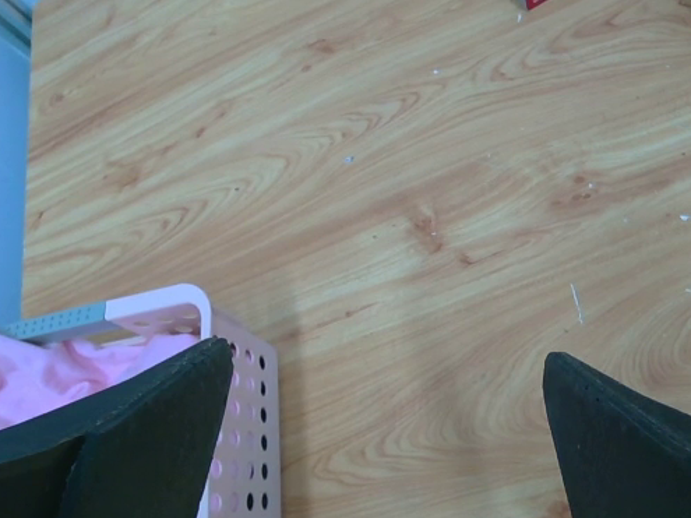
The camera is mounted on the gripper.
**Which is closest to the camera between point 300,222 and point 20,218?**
The closer one is point 300,222.

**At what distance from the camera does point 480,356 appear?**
It's about 288 mm away.

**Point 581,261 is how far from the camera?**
It's about 286 mm away.

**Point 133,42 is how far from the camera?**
Around 516 mm.

